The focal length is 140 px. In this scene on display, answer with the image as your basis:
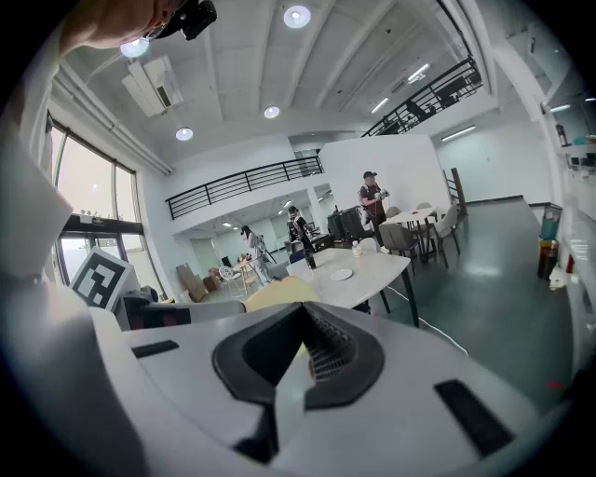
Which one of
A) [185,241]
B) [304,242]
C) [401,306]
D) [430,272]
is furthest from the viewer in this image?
[185,241]

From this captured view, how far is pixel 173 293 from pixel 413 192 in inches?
249.38

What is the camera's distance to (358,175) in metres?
3.729

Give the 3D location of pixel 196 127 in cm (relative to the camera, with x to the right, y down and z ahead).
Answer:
(-373.0, -386.1, 356.7)

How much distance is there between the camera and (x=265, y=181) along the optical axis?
475.0 centimetres

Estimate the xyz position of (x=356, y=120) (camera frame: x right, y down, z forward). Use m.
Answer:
(2.679, -5.651, 5.534)

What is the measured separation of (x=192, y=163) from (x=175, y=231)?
2.462 m

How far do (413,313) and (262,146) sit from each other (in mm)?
5933

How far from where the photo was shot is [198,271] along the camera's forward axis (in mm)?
4676

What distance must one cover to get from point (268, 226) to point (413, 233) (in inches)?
262.34

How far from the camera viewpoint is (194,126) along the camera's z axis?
3488 mm

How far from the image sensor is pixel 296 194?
5.369 meters

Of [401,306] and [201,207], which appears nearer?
[401,306]

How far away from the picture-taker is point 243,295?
320.7 cm

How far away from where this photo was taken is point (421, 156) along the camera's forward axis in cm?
203.2

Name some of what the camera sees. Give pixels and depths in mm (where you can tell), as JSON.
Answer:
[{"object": "bread slice", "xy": [277, 294]}, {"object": "plate", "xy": [341, 275], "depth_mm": 921}]

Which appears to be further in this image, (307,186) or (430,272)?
(307,186)

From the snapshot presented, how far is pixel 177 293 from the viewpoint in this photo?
3.032 meters
